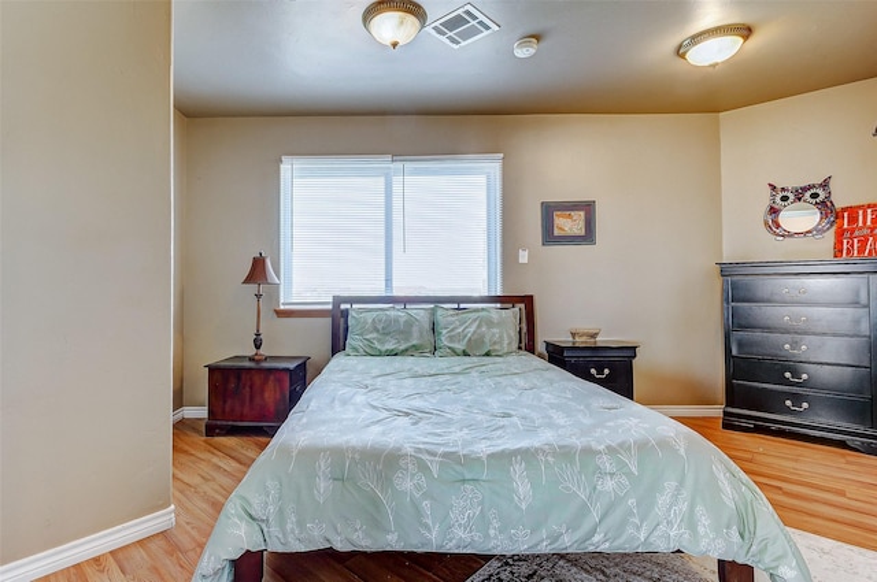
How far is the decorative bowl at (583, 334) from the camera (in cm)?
317.3
